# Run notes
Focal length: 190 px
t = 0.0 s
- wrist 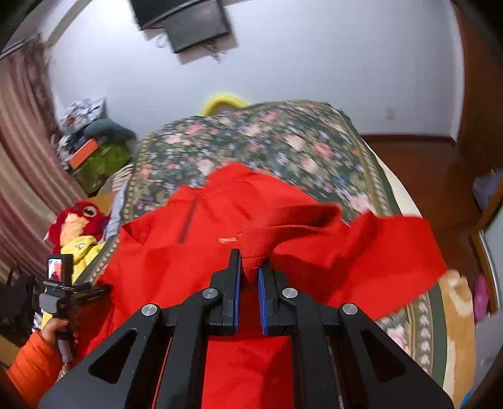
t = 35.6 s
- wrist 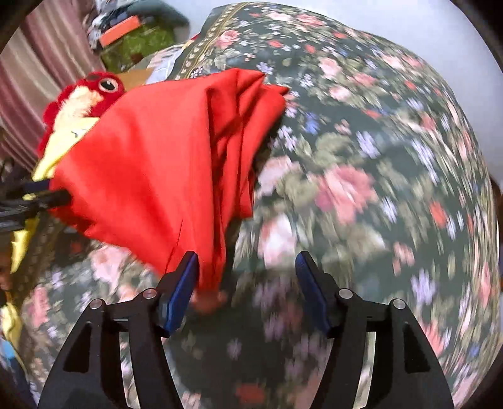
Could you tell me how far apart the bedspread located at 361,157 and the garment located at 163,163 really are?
16.7 centimeters

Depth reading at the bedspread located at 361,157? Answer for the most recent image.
14.3 centimeters

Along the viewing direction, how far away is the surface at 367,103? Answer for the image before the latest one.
106.2 centimeters

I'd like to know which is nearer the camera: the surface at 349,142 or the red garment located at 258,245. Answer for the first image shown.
the red garment located at 258,245

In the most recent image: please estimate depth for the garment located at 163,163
14.4 centimeters

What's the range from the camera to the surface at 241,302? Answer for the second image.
11.9 centimeters

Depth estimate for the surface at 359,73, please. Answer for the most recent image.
24.4 centimeters

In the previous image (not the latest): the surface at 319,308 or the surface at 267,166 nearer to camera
the surface at 319,308

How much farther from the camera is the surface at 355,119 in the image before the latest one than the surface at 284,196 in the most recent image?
104.0 centimeters

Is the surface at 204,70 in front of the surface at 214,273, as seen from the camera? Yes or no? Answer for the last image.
no

